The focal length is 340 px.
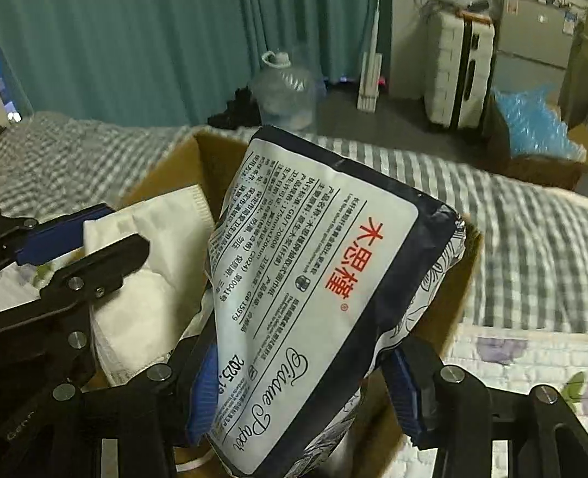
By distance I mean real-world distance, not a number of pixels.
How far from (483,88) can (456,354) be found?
1.508 meters

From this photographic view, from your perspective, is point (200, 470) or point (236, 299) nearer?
point (236, 299)

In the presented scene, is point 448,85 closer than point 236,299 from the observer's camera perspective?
No

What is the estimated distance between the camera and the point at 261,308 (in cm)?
9.5

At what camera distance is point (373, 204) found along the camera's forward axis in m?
0.085

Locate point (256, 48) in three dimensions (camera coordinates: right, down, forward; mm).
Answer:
(-249, -1202, 1875)

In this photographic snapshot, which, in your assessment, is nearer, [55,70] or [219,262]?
[219,262]

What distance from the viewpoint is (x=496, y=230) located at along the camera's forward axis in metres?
0.294

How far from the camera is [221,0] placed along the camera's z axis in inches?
58.41

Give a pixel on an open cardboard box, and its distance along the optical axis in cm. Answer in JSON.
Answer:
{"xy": [450, 308], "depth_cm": 15.4}

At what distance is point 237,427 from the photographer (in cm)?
9.4

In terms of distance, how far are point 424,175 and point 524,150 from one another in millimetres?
1012

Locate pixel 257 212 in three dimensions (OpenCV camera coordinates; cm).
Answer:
(-1.1, -0.8, 10.1)

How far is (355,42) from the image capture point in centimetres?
173.7

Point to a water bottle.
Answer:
(287, 91)

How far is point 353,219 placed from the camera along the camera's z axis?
87 mm

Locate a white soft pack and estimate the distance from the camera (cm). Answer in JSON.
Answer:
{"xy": [160, 237], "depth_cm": 16.1}

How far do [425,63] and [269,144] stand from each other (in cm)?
194.8

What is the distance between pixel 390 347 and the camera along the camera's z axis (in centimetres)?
8.7

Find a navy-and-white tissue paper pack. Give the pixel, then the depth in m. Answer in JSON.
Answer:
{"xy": [323, 281], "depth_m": 0.088}

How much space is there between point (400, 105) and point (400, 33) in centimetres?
43.5
